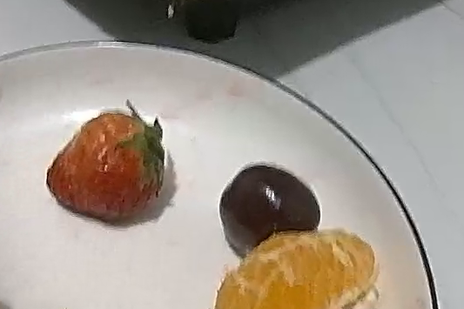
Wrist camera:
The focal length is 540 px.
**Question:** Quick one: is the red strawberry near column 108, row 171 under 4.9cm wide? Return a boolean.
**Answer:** true

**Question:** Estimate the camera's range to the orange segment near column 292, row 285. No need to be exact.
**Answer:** 13cm

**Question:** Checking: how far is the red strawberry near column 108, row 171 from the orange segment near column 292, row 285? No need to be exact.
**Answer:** 6cm

